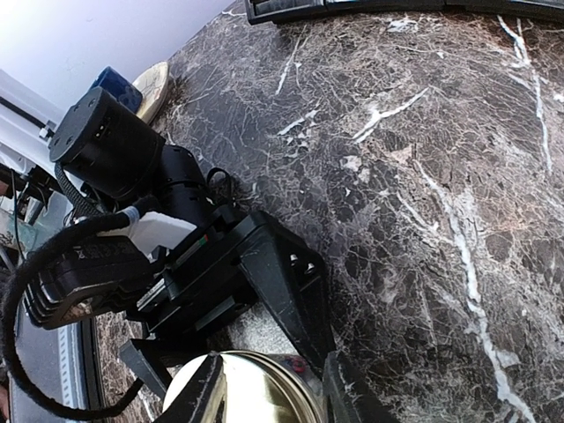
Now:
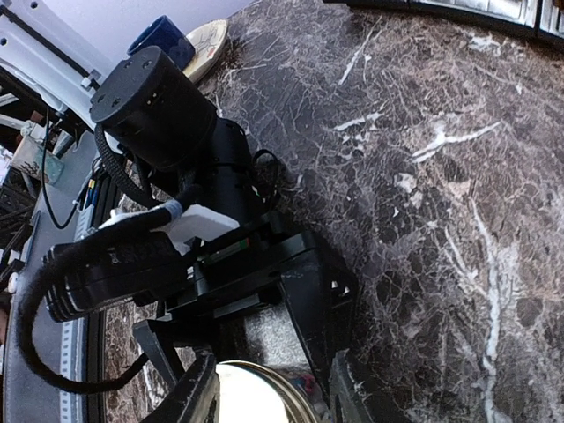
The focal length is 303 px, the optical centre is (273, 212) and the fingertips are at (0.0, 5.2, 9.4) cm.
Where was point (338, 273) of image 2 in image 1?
[296, 248]
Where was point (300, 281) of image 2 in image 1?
[258, 256]
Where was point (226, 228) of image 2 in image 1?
[185, 231]
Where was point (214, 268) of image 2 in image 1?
[180, 270]
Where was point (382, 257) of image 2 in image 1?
[344, 235]
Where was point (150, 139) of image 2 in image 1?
[104, 168]
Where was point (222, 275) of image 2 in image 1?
[189, 274]
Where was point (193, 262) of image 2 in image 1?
[161, 269]
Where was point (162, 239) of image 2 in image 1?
[125, 241]
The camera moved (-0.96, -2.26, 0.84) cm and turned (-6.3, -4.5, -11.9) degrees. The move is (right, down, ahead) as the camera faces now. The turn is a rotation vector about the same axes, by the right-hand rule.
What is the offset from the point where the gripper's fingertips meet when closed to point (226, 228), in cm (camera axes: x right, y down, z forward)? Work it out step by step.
Same point in image 1: (185, 231)
Lens distortion: small
Without the rotation = (185, 231) rotated by (6.3, 4.5, 11.9) degrees = (211, 182)
Shift in y = 182 − 228 = -46 px
Pixels from centre = 182 − 212 = -30 px
Depth = (focal length × move down − pixels from centre × move ahead) / shift = (303 × (-2.26) − (-30) × 0.84) / (-46) = (-684.78 − (-25.2)) / (-46) = -659.58 / (-46) = 14.3 cm
Right of the camera = (x − centre x) × depth / focal length = (226 − 273) × 14.3 / 303 = -2.2 cm
Down from the camera = (y − centre y) × depth / focal length = (228 − 212) × 14.3 / 303 = 0.8 cm
From the fingertips = (right, down, depth) − fingertips = (-2.2, 0.8, 14.3) − (0.0, 5.2, 9.4) = (-2.2, -4.4, 4.9) cm
Would closing now pinch that exact spot? no
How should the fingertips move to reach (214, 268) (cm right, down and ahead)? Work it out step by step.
Same point in image 1: (180, 270)
Lens distortion: small
Without the rotation = (180, 270) rotated by (6.3, 4.5, 11.9) degrees = (200, 218)
Shift in y = 218 − 268 = -50 px
Pixels from centre = 218 − 212 = 6 px
Depth = (focal length × move down − pixels from centre × move ahead) / shift = (303 × (-2.26) − 6 × 0.84) / (-50) = (-684.78 − 5.04) / (-50) = -689.82 / (-50) = 13.8 cm
Right of the camera = (x − centre x) × depth / focal length = (214 − 273) × 13.8 / 303 = -2.7 cm
Down from the camera = (y − centre y) × depth / focal length = (268 − 212) × 13.8 / 303 = 2.6 cm
From the fingertips = (right, down, depth) − fingertips = (-2.7, 2.6, 13.8) − (0.0, 5.2, 9.4) = (-2.7, -2.6, 4.4) cm
Would closing now pinch that exact spot? no
